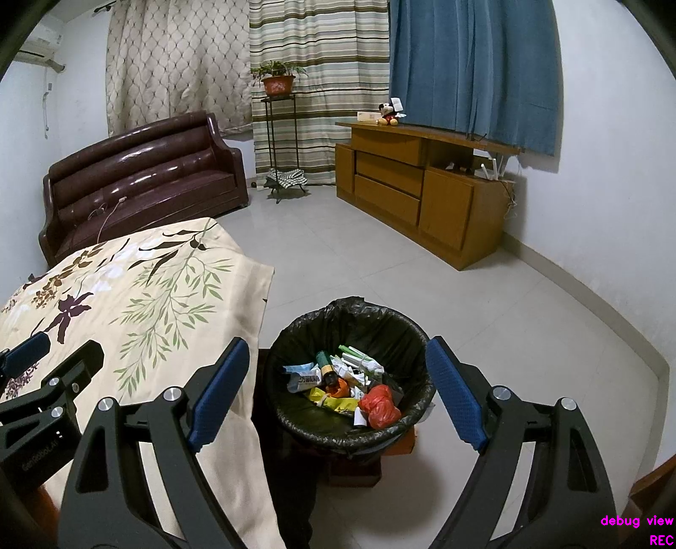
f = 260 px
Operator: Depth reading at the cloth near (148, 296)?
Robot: Maybe 295 mm.
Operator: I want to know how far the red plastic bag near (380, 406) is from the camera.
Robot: Approximately 313 mm.
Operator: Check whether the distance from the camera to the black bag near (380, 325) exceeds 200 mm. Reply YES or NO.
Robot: YES.
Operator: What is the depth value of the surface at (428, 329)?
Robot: It's about 1017 mm away.
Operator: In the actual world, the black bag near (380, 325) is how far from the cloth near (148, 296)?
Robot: approx 362 mm
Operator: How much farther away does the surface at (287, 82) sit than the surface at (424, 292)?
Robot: By about 516 mm.
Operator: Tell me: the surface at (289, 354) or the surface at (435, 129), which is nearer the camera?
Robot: Closer: the surface at (289, 354)
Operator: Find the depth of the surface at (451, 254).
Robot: Estimated at 1350 mm.
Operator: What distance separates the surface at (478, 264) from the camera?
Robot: Somewhere near 1373 mm.
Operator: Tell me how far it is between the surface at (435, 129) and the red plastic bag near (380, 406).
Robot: Around 1862 mm.
